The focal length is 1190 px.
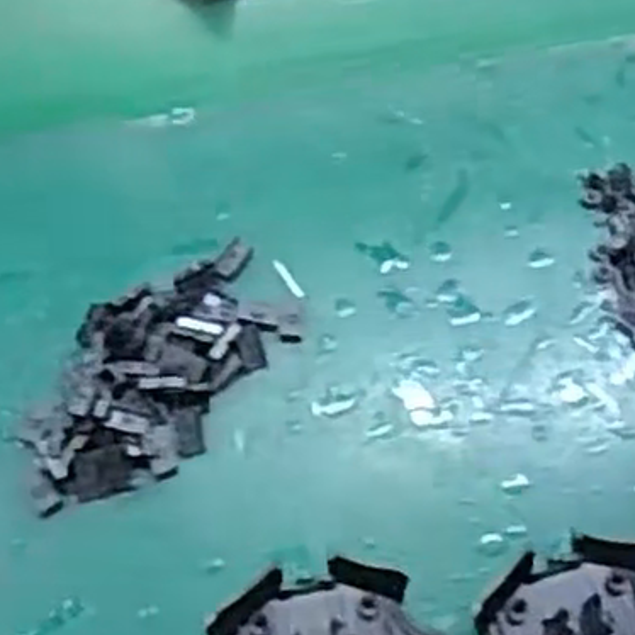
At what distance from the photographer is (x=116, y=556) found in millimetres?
354

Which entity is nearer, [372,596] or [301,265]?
[372,596]

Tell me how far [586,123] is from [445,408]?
0.120 metres

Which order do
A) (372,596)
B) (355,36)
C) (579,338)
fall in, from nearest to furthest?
1. (372,596)
2. (579,338)
3. (355,36)

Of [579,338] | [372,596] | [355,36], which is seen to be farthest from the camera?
[355,36]

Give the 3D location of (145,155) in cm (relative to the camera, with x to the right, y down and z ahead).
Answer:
(-6.0, -5.6, 40.9)

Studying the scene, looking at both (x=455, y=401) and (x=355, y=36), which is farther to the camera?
(x=355, y=36)

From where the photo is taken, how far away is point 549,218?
0.401 m

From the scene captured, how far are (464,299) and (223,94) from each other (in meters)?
0.115

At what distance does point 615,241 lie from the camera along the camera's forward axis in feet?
1.297

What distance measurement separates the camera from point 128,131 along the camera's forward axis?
0.414 meters

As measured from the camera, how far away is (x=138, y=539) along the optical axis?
356 mm

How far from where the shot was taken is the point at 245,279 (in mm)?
386

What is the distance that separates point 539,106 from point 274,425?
5.96 inches

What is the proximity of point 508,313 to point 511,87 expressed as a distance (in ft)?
0.293

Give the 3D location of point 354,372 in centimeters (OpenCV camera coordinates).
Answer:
(1.1, 1.7, 37.6)

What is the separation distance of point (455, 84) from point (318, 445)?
5.67 inches

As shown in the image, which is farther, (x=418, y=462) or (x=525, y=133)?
(x=525, y=133)

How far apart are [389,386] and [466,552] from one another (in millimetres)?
56

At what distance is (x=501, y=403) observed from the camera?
14.75 inches

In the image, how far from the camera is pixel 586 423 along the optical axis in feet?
1.225

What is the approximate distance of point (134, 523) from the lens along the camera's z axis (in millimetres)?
357

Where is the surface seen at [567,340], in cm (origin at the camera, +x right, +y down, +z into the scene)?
(8.1, 0.7, 38.4)
